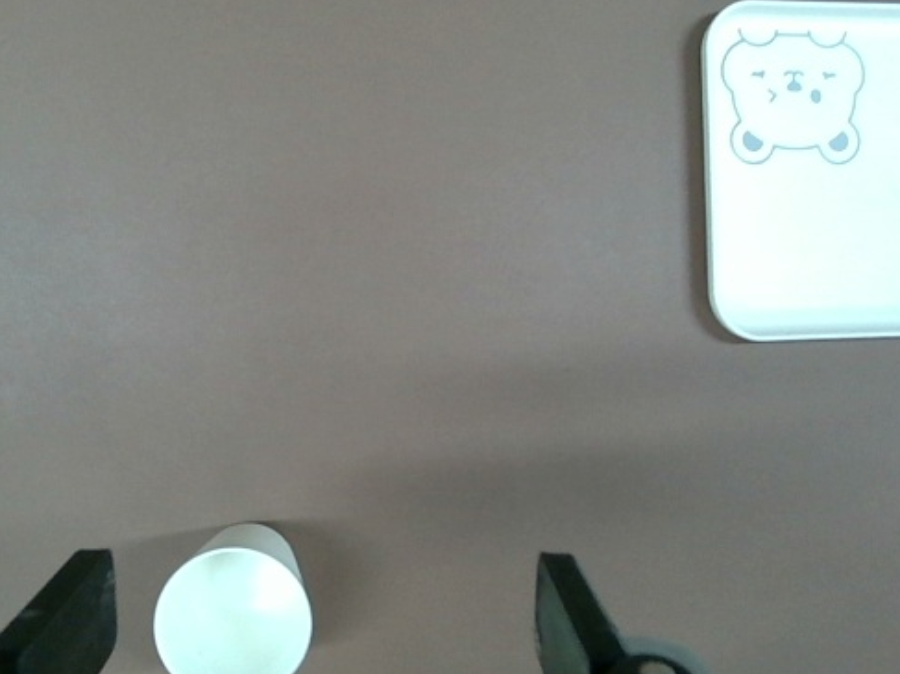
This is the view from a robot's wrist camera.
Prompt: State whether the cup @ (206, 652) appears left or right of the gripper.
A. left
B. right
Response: A. left

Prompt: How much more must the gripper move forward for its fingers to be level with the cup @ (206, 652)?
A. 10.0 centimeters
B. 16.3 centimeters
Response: B. 16.3 centimeters

